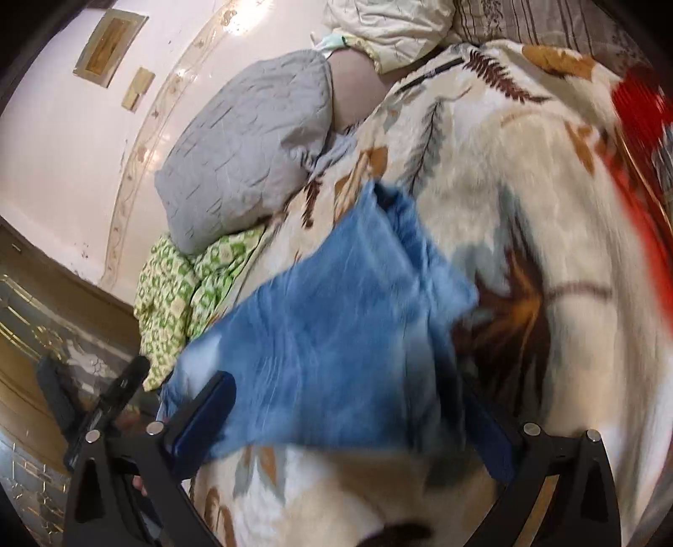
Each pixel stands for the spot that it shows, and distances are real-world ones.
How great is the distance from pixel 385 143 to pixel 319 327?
0.28 metres

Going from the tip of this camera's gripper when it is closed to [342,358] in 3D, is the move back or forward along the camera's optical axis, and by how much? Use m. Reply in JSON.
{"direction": "forward", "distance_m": 0.020}

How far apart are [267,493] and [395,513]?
0.13 metres

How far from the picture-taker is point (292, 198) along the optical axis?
443mm

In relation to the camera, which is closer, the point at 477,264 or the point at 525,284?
the point at 525,284

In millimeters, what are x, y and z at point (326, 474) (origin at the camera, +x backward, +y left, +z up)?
(-140, 9, -116)

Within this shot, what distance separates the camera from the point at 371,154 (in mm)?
316

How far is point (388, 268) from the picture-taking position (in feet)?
0.42

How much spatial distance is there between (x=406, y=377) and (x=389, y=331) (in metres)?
0.02

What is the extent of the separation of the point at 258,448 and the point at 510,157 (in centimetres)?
29.8

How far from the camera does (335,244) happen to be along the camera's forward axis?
0.520 feet

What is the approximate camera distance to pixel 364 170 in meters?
0.30

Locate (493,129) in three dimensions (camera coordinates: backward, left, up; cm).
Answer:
(-11.4, -9.4, 10.3)

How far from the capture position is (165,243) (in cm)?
65.0

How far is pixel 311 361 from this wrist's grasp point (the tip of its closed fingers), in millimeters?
52

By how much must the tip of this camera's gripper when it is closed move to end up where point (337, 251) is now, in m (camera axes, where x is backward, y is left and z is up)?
(-0.026, 0.003, 0.064)

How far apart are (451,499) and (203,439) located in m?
0.11

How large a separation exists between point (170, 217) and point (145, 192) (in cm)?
40.3

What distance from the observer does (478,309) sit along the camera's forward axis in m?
0.12

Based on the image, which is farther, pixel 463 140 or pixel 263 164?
pixel 263 164

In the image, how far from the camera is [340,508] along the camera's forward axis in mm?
119

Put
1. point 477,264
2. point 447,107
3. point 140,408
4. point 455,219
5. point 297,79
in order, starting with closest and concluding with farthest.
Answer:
point 477,264 < point 455,219 < point 447,107 < point 297,79 < point 140,408

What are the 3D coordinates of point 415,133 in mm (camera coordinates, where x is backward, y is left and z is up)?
(-254, -89, 194)

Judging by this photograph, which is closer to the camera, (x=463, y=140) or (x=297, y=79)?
(x=463, y=140)

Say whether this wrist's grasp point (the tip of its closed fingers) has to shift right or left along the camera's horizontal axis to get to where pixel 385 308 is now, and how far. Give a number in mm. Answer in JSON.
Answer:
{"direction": "right", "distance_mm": 21}

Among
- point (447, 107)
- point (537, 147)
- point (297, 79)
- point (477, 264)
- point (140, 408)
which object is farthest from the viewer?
point (140, 408)

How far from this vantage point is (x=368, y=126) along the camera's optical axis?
391 millimetres
